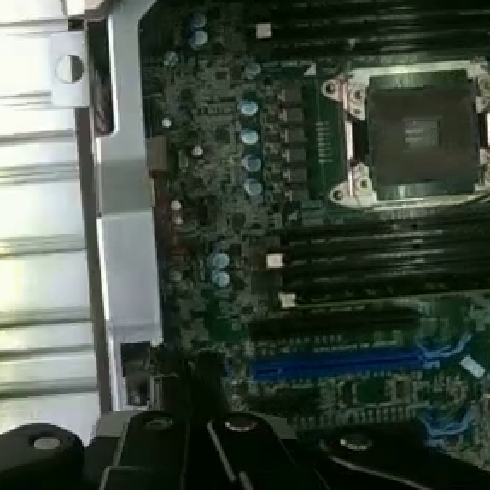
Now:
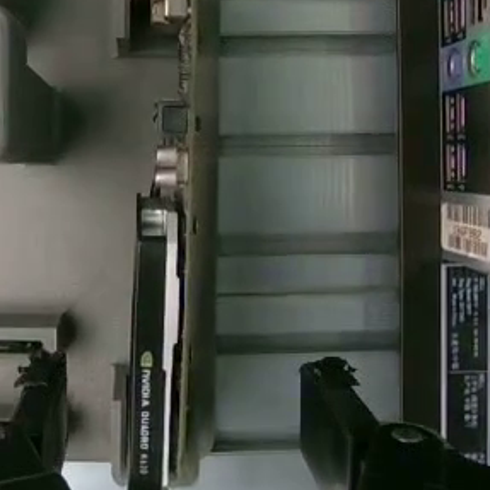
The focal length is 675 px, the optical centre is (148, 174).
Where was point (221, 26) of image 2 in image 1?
out of view
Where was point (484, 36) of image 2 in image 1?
hidden
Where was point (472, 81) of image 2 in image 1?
hidden
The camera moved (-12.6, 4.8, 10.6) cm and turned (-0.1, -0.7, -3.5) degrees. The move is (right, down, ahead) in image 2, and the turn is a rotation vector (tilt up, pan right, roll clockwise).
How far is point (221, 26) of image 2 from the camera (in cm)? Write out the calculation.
Same point in image 1: out of view, so can't triangulate
Depth by eye ≈ 26.7 cm
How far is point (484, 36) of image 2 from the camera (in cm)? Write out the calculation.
Same point in image 1: hidden, so can't triangulate
Depth by eye ≈ 21.9 cm
